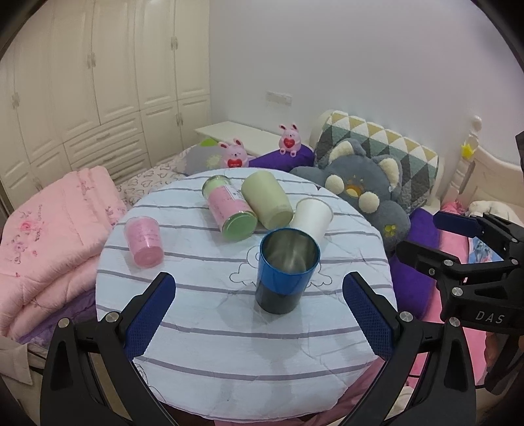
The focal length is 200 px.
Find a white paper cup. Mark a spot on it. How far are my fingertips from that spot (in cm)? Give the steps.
Where the fingertips would meet: pixel (257, 268), depth ≈ 13.1 cm
White paper cup: pixel (313, 213), depth ≈ 32.9 cm
Ahead = object depth − fingertip depth = 32.9 − 13.1 = 19.8 cm
Right of the fingertips ≈ 9.4 cm
Down from the fingertips ≈ -3.8 cm
Straight-line distance = √(ahead² + right² + down²) = √(19.8² + 9.4² + (-3.8)²) = 22.2 cm
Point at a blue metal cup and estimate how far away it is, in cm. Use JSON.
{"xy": [290, 255], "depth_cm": 23.3}
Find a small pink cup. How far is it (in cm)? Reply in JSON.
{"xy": [140, 229], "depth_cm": 29.1}
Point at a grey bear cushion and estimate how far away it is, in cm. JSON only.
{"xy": [366, 182], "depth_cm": 77.9}
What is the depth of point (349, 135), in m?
0.91
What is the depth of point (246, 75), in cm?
141.0
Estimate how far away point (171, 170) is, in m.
1.41
